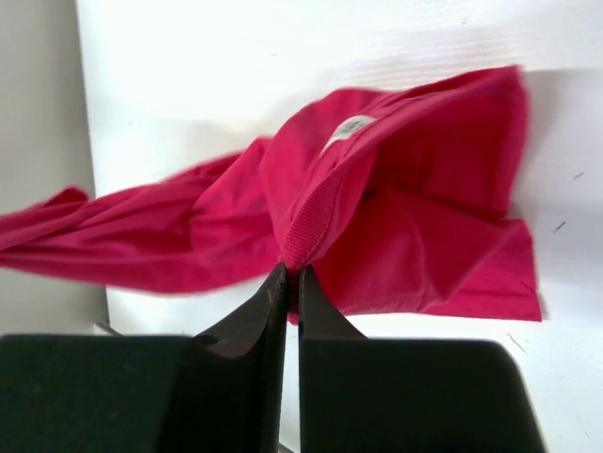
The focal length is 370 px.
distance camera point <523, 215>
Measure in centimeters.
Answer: 27.2 centimeters.
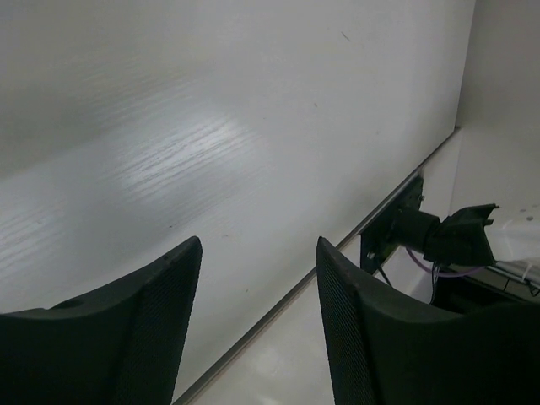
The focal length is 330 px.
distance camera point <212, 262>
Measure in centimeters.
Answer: 27.8 centimeters.
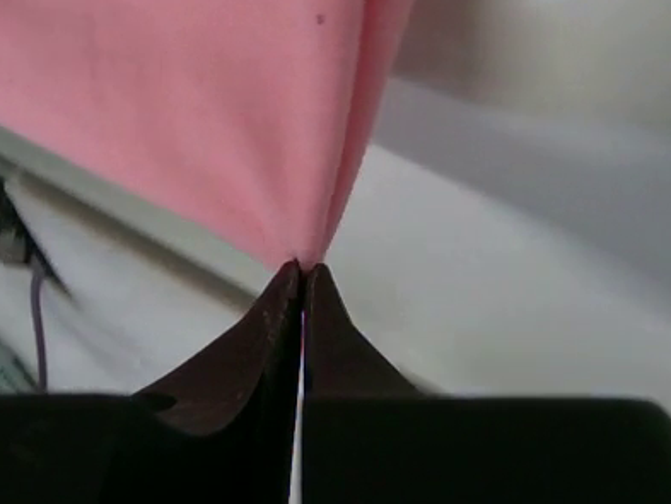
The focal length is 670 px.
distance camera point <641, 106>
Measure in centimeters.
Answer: 13.4 centimeters.
